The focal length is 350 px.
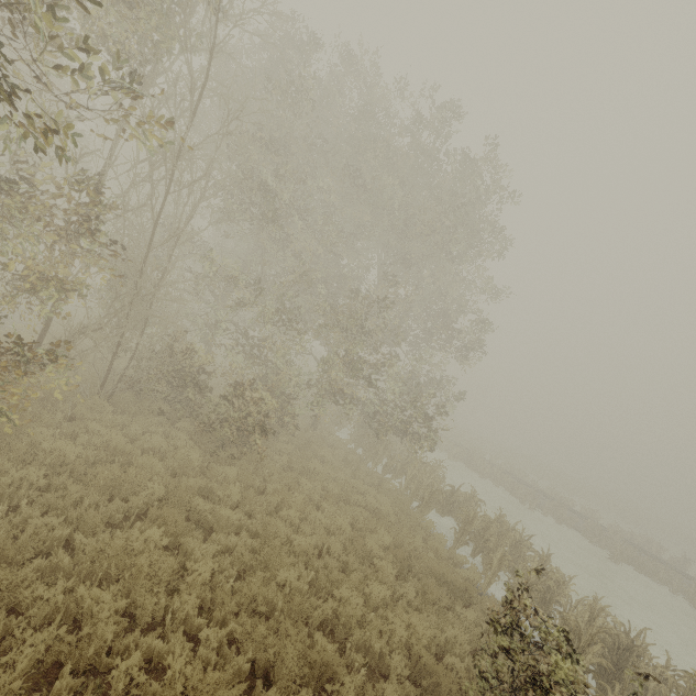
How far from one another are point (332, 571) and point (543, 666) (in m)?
4.27

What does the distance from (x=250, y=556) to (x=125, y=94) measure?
773 cm

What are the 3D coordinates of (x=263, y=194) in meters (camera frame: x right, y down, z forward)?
(-2.65, -4.82, 11.01)

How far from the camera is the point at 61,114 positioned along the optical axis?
3293 mm

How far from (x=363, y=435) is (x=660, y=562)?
2502cm

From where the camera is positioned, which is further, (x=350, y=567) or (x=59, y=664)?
(x=350, y=567)

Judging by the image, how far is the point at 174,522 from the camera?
6.80 m

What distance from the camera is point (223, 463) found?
10270 mm

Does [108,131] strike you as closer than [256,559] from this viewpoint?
No

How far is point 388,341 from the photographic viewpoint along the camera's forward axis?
18.2 meters

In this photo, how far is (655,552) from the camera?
28.0 meters

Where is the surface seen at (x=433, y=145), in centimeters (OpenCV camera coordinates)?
(343, -810, 1410)

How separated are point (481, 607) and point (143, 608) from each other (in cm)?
822

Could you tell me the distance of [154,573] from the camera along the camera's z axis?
17.9 ft

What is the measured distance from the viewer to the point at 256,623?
579cm

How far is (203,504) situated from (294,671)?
12.2ft

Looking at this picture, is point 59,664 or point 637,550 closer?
point 59,664

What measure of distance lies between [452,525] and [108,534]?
46.3 ft

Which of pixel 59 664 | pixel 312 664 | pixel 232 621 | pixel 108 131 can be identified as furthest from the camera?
pixel 108 131

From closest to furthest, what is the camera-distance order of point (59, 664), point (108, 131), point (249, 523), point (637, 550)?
point (59, 664) < point (249, 523) < point (637, 550) < point (108, 131)

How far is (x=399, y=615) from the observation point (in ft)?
23.8

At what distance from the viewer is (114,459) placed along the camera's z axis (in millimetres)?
8392

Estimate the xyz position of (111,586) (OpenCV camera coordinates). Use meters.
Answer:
(-3.29, 3.32, 4.88)
